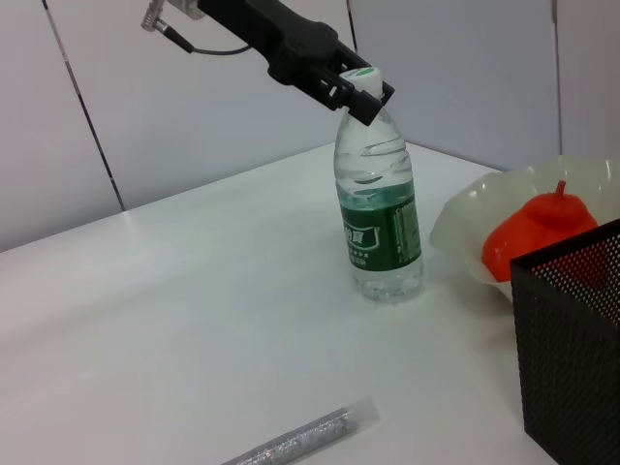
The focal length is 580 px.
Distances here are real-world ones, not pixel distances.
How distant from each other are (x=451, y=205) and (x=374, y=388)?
0.18 metres

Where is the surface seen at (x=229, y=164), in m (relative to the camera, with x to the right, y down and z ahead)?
(-0.133, -0.106, 0.892)

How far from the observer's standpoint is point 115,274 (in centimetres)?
64.1

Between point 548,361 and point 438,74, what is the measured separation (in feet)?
1.71

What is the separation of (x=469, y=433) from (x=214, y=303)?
274 millimetres

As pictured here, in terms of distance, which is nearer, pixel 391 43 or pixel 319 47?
pixel 319 47

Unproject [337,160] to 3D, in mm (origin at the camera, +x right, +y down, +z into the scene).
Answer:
(16, -56, 441)

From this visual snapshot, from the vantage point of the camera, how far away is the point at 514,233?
422mm

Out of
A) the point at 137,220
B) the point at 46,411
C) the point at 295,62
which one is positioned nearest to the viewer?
the point at 295,62

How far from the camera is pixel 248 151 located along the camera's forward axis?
2.940 ft

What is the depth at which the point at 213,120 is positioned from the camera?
0.86 m

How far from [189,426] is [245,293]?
168 mm

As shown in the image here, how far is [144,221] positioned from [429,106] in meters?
0.41

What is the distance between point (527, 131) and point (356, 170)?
0.914 ft

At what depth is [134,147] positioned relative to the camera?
834 mm

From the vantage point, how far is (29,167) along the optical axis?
31.18 inches

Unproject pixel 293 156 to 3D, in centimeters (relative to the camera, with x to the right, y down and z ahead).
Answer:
(-3.7, -12.1, 91.5)

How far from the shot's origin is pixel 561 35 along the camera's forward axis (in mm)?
541

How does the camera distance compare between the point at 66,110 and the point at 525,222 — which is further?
the point at 66,110

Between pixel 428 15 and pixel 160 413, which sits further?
pixel 428 15

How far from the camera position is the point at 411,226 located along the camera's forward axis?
0.45 meters

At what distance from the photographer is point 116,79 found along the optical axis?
31.38 inches

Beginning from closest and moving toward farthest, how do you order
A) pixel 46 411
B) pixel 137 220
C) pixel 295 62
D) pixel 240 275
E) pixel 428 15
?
pixel 295 62
pixel 46 411
pixel 240 275
pixel 428 15
pixel 137 220
